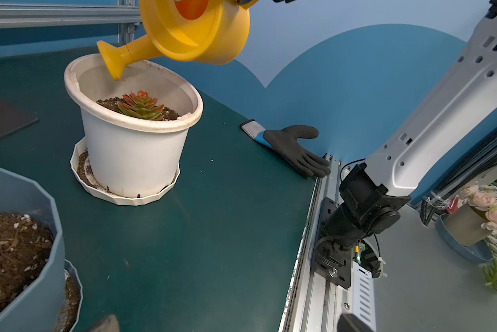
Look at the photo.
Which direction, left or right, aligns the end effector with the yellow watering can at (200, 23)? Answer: Left.
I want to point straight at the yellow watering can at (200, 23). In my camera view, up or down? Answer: Up.
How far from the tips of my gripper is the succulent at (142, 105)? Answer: 28.4 centimeters.
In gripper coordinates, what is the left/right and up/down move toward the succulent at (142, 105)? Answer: Left 11.5 centimeters and up 4.5 centimeters.
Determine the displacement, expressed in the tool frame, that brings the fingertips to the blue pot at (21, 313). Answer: Left 12.5 centimeters, down 3.5 centimeters and forward 2.8 centimeters.
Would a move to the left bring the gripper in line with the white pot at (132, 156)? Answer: Yes.
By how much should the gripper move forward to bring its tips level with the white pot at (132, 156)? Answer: 20.9 centimeters.
